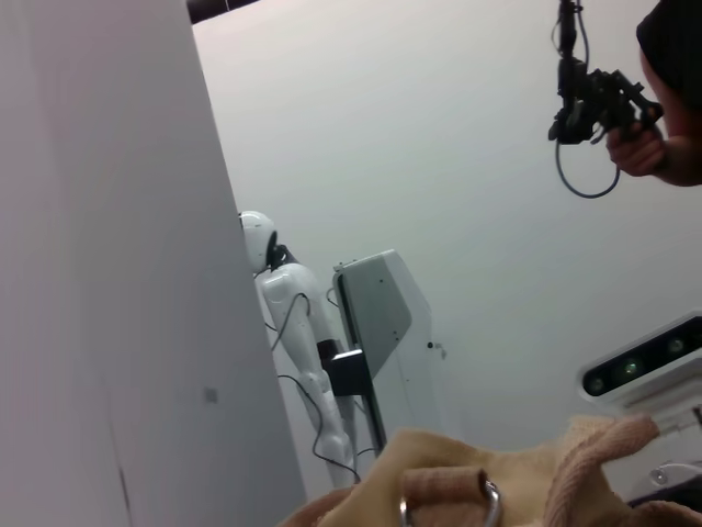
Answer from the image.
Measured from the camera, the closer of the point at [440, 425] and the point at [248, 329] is the point at [248, 329].
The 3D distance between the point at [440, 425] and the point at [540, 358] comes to 0.6 metres.
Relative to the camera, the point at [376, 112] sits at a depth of 2.7 metres.
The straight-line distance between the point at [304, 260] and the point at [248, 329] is 1.6 metres.
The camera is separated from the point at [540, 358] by 2.5 metres.
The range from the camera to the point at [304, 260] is 2.8 metres.
